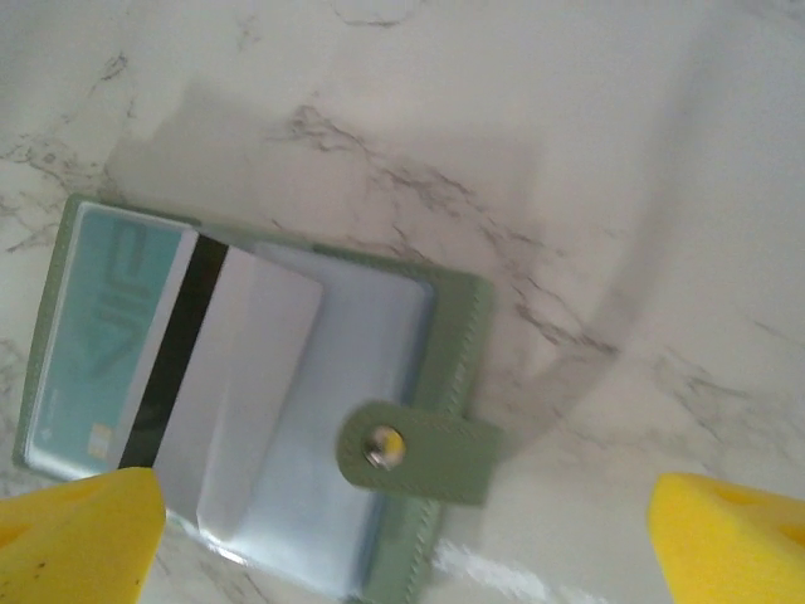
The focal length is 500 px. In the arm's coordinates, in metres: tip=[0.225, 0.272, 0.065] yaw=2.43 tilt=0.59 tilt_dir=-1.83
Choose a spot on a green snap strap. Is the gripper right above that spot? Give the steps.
Green snap strap: pixel (398, 449)
Where the gripper would land: (442, 460)
Error right in the image ~ -0.009 m
Error up in the image ~ 0.003 m
Image right, in the arm's axes = (cos(yaw), sin(yaw)) = (cos(2.43), sin(2.43)) = (-0.757, 0.653)
Image up, in the arm's axes = (-sin(yaw), cos(yaw)) = (-0.653, -0.757)
Move = error right * image right + error up * image up = -0.009 * (-0.757, 0.653) + 0.003 * (-0.653, -0.757) = (0.005, -0.008) m
New position = tip + move = (0.225, 0.272) + (0.005, -0.008) = (0.230, 0.264) m
Distance to move = sqrt(0.005**2 + (-0.008)**2) = 0.009 m
Lined up (within 0.02 m)? 0.009 < 0.02, so yes
